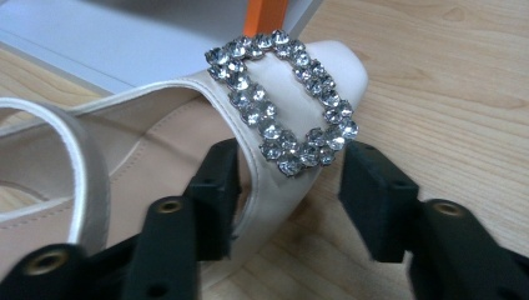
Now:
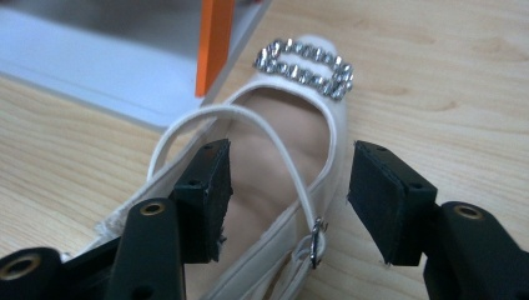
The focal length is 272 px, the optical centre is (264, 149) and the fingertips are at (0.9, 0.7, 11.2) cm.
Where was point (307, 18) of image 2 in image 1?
[379, 4]
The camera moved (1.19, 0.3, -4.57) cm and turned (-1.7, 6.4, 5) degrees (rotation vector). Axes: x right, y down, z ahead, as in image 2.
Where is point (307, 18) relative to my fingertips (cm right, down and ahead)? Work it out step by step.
Match in image 1: (379, 4)
Lens distortion: small
With the camera's turn undone = (379, 4) rotated by (1.7, -6.4, -5) degrees = (333, -9)
Shift in y = -9 - 18 = -27 px
Pixels from centre = -9 - 149 = -158 px
Depth = (focal length * move down - pixels from centre * move ahead) / shift = (272 * 0.3 - (-158) * (-4.57)) / (-27) = (81.6 - 722.06) / (-27) = -640.46 / (-27) = 23.7 cm
Right of the camera = (x - centre x) * depth / focal length = (307 - 264) * 23.7 / 272 = 3.7 cm
Down from the camera = (y - centre y) * depth / focal length = (18 - 149) * 23.7 / 272 = -11.4 cm
From the fingertips = (right, down, depth) - fingertips = (3.7, -11.4, 23.7) - (0.9, 0.7, 11.2) = (2.8, -12.1, 12.5) cm
Would closing now pinch that exact spot? no
